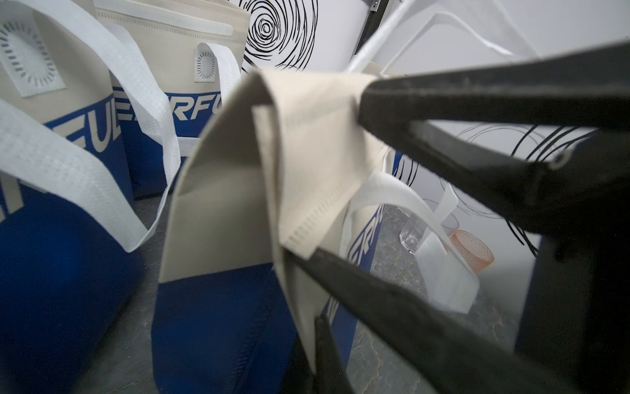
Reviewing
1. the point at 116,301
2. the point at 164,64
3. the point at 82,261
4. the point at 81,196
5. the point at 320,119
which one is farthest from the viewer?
the point at 164,64

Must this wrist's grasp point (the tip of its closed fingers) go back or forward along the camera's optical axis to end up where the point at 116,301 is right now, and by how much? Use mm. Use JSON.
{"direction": "forward", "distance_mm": 103}

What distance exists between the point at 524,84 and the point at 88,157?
0.147 metres

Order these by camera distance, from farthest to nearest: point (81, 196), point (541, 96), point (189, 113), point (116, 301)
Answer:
point (189, 113) > point (116, 301) > point (81, 196) > point (541, 96)

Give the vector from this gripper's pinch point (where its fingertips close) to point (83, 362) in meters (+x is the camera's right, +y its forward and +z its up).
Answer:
(-0.177, 0.073, -0.067)

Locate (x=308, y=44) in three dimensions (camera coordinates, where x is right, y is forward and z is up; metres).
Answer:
(-0.012, 0.633, 0.418)

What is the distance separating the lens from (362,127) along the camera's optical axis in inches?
2.95

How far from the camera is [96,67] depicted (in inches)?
5.82

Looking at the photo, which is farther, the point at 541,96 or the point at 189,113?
the point at 189,113

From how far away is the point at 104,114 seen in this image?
0.159 meters

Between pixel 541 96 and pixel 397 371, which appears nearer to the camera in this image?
pixel 541 96

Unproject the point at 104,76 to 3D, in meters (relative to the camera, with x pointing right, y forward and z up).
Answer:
(-0.148, 0.156, 0.082)

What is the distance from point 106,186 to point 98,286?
123mm

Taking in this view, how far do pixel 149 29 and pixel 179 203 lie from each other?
0.706ft

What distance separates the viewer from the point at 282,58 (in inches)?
24.50

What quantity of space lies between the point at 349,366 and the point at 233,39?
14.78 inches

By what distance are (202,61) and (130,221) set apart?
193mm

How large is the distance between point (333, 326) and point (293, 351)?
0.131ft

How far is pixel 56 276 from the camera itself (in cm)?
13.2

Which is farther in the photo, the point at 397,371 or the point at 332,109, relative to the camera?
the point at 397,371

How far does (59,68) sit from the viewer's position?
12.3 cm

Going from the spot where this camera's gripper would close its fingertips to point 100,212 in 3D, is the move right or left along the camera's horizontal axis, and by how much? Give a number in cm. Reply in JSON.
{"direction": "left", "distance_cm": 9.0}

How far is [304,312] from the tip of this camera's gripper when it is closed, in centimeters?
2.5

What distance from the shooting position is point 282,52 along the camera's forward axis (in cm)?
61.1

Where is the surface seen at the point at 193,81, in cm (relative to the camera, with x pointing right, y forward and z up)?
(-13.3, 24.4, 12.2)

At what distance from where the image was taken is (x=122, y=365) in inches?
7.71

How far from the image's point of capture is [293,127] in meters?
0.056
